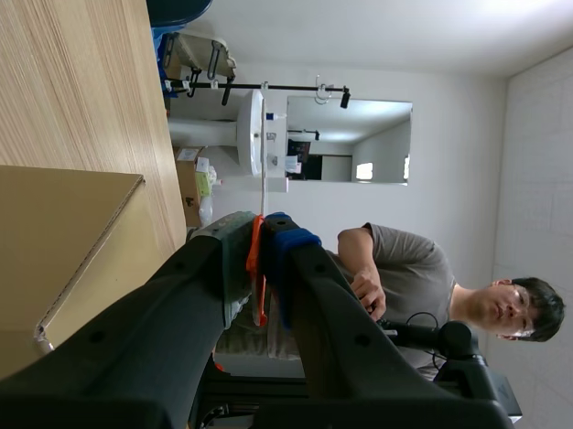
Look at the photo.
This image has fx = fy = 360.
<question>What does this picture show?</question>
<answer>A sideways view from a black gripper shows a wood-grain surface with a cardboard piece on it, a person in a grey T-shirt, and a white room with a sink and mirror.</answer>
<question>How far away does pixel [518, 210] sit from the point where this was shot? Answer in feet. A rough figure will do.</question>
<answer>7</answer>
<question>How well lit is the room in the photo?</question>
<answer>The room is fairly well lit, though the gripper in the foreground looks dark.</answer>
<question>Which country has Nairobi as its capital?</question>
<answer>Kenya</answer>
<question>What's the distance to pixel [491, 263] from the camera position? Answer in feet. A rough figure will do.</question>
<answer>8</answer>
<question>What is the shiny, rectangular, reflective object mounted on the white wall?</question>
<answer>A mirror</answer>
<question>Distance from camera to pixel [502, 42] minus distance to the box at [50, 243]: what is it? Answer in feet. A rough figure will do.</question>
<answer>6</answer>
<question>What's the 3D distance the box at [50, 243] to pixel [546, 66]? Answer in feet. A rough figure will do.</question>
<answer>9</answer>
